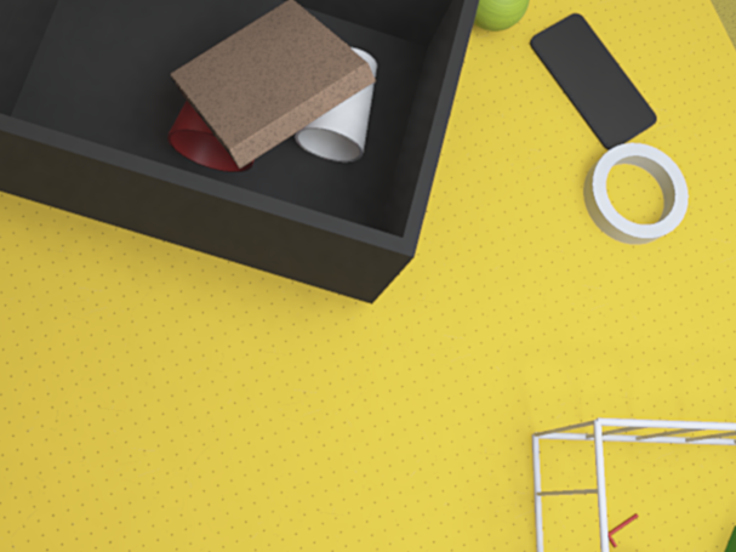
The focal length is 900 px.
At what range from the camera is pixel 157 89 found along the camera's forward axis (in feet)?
2.916

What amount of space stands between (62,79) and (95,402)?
1.049 feet

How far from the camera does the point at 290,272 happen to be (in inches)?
33.29

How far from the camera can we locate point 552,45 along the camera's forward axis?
0.983 metres

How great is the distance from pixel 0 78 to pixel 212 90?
0.197m

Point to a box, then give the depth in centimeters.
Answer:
[270,80], 75.7 centimeters

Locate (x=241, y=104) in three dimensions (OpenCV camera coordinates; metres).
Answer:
(-0.106, -0.143, 0.748)

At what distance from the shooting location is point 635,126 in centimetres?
97.7

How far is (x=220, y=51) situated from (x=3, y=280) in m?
0.291

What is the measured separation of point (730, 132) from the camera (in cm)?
100.7

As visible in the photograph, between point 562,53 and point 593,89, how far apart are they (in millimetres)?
51

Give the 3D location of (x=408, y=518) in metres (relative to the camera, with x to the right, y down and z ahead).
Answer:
(0.036, 0.223, 0.834)

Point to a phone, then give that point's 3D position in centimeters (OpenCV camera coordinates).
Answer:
(593, 81), at (24.1, -20.8, 98.1)

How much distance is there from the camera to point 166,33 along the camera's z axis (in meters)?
0.906

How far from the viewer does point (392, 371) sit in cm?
86.6

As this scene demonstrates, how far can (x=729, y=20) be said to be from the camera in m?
1.937
